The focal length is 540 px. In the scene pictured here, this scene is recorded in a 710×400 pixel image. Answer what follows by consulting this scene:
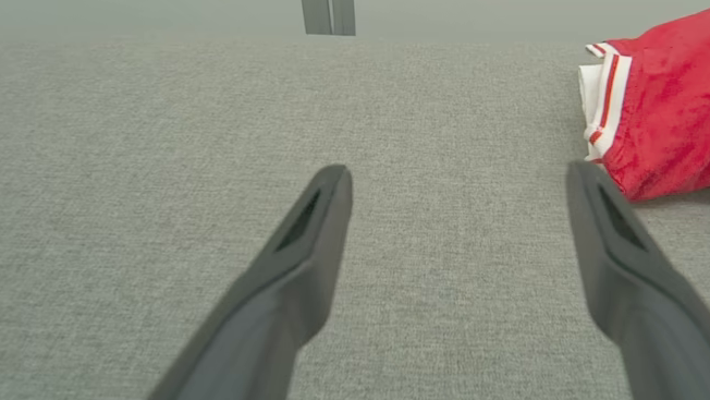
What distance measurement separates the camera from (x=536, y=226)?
26.3cm

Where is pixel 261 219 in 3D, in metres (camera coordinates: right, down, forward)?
(-0.045, 0.009, 0.280)

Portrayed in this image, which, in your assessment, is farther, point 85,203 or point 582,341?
point 85,203

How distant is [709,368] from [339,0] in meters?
0.769

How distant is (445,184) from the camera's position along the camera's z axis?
11.44 inches

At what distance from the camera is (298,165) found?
311 mm

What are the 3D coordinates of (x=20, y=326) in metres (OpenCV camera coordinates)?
(-0.136, 0.051, 0.247)

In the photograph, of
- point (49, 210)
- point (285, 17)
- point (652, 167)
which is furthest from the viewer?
point (285, 17)

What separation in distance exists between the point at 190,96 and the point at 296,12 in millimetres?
455

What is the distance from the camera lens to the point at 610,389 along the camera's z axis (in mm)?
202

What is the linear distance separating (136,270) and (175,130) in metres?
0.113

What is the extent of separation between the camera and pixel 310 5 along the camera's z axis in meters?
0.777

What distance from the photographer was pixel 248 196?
11.54 inches

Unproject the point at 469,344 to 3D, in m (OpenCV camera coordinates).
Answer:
(0.047, 0.058, 0.221)

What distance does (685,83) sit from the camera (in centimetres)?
26.5

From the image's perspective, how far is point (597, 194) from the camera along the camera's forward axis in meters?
0.092

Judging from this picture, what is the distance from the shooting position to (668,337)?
0.221 feet

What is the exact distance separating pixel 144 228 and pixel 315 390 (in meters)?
0.124

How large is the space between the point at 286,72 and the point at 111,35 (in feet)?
0.633

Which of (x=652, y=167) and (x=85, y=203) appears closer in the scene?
(x=652, y=167)

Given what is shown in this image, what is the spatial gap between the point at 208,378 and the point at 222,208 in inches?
8.82

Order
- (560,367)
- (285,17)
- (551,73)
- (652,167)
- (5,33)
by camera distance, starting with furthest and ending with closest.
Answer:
(285,17), (5,33), (551,73), (652,167), (560,367)

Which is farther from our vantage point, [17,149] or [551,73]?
[551,73]
